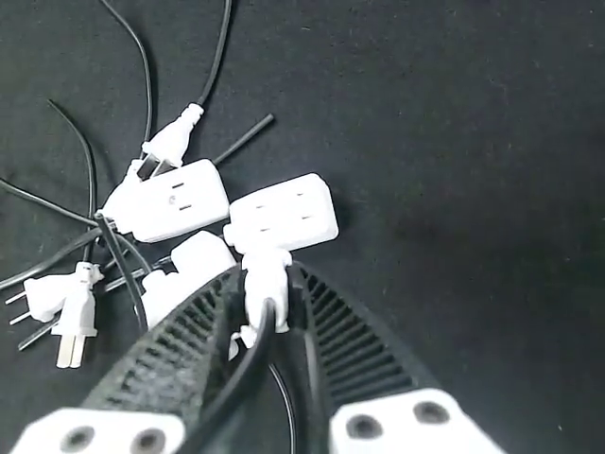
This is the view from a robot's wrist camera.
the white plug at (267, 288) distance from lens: 12.3 centimetres
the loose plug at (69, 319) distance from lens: 21.2 centimetres
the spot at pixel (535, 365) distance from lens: 17.7 centimetres
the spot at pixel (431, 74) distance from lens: 22.5 centimetres
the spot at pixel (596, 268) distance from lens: 18.2 centimetres
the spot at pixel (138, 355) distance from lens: 9.3 centimetres
